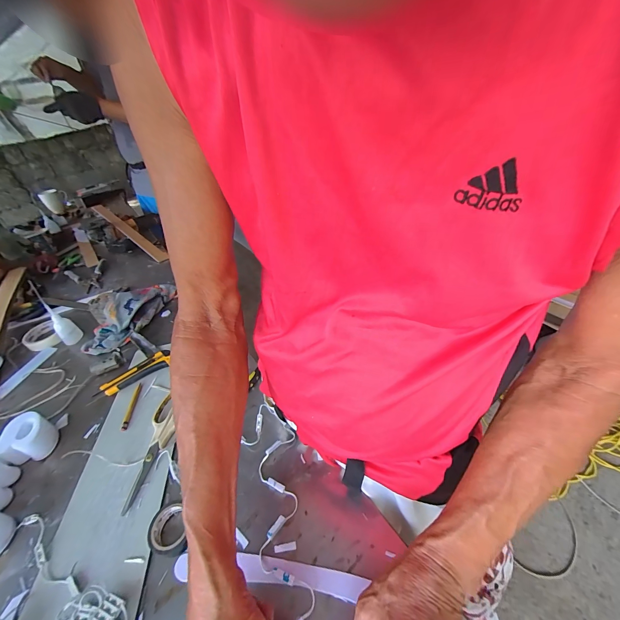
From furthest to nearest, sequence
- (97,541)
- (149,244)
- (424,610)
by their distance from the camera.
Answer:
(149,244)
(97,541)
(424,610)

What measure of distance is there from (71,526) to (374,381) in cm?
46.7

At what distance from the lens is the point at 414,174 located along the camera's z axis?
15.6 centimetres

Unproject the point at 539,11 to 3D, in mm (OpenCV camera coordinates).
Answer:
(86, -111, 110)

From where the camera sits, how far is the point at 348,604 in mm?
304

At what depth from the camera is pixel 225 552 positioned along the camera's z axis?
0.830 feet

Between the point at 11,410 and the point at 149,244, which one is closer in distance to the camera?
the point at 11,410

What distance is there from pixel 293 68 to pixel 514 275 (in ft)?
0.562

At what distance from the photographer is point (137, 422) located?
51.5 cm

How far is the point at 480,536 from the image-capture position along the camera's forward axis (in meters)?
0.257

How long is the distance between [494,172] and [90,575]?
0.559 meters

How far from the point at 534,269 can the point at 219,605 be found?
33.3 cm

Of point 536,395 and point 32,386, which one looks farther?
point 32,386

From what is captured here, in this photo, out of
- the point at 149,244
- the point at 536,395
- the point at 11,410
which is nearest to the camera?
the point at 536,395

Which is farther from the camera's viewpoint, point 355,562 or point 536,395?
point 355,562

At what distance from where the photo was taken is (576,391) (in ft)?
0.844

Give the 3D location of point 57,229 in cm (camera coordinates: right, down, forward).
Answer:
(-121.0, -38.7, 141.2)

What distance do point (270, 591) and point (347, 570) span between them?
0.282ft

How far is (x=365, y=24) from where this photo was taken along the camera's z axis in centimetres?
12.6

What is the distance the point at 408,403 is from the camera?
10.21 inches

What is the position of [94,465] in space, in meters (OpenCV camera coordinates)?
(-0.335, 0.242, 0.458)

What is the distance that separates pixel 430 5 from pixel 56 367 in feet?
2.761

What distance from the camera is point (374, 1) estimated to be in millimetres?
121
